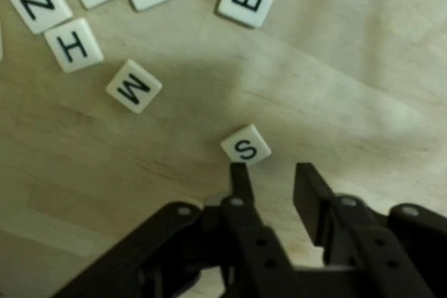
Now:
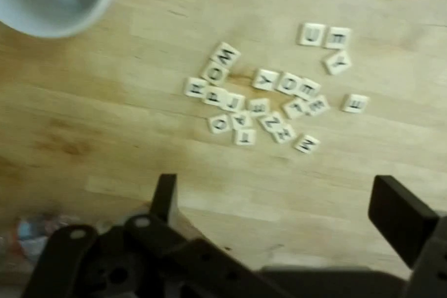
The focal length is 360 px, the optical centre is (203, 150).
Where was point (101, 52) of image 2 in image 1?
out of view
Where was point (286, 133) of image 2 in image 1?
[77, 44]
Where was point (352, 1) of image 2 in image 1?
out of view
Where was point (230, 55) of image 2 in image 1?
out of view
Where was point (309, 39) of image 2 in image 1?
out of view
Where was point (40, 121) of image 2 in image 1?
out of view
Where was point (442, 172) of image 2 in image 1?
hidden
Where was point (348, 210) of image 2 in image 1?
hidden
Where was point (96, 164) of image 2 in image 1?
out of view
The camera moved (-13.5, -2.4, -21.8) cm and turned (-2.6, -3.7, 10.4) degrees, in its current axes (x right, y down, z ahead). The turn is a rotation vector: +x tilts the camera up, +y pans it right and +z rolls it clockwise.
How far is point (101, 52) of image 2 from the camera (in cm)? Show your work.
In image 1: out of view, so can't triangulate
Depth by eye ≈ 32.2 cm
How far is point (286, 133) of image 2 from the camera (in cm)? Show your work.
In image 1: (77, 44)
Lens distortion: small
Corrected for the turn = (77, 44) rotated by (2.6, 3.7, -10.4) degrees = (83, 51)
Parallax in x = 83 - 286 = -203 px
Pixels from centre = 83 - 203 = -120 px
Depth = (focal length × move right - pixels from centre × move ahead) / parallax = (360 × (-13.5) - (-120) × (-21.8)) / (-203) = (-4860 - 2616) / (-203) = -7476 / (-203) = 36.8 cm
